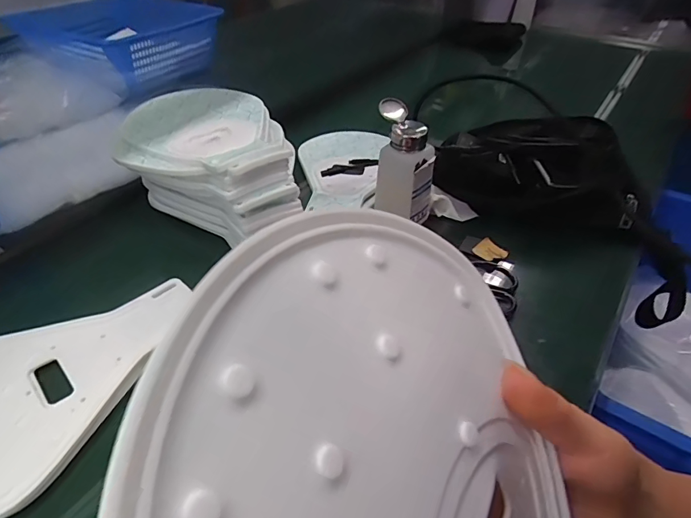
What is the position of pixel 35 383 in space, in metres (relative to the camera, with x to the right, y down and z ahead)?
(-0.269, 0.108, 0.371)

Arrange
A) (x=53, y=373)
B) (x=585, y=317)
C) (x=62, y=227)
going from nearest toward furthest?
1. (x=53, y=373)
2. (x=585, y=317)
3. (x=62, y=227)

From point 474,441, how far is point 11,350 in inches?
16.91

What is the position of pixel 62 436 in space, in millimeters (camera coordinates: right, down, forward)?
(-223, 140, 337)

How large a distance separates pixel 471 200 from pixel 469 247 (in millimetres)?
66

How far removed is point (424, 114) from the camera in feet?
5.19

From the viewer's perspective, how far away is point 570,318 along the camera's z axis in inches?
17.24

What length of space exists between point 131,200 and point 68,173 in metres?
0.14

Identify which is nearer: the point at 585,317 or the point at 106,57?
the point at 585,317

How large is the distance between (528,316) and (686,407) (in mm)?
327

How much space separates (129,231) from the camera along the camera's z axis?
0.62 metres

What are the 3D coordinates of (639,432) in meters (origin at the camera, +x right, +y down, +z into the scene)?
(0.280, 0.166, 0.408)

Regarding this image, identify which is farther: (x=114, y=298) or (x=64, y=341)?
(x=114, y=298)

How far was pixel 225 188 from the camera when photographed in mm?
420

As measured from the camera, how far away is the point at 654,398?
58.1cm

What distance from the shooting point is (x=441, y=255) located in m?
0.18

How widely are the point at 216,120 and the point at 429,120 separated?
1196 mm

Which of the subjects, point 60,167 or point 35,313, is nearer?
point 35,313

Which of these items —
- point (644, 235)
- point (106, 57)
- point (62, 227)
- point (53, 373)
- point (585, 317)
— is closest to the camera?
point (53, 373)

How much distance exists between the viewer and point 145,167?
478 millimetres

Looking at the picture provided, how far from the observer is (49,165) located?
2.152 feet

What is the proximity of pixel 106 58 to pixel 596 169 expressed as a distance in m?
0.83

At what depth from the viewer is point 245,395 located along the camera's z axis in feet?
0.32
